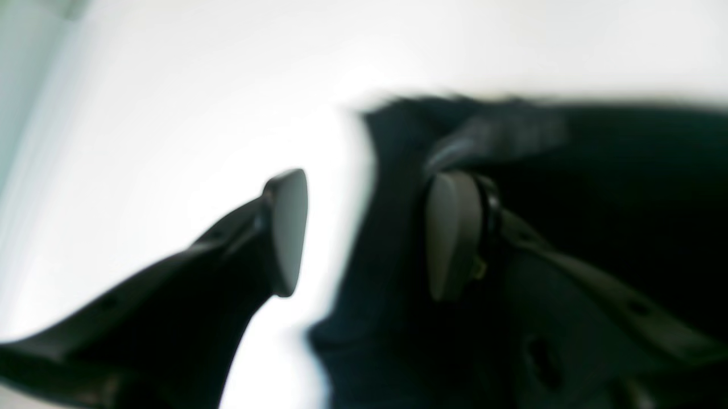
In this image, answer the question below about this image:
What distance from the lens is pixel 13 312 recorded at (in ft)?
1.136

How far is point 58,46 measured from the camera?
1.276ft

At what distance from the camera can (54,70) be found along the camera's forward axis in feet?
1.278

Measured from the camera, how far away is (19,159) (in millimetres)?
395

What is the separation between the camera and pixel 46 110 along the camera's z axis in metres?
0.388

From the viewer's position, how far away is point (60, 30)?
0.387 m
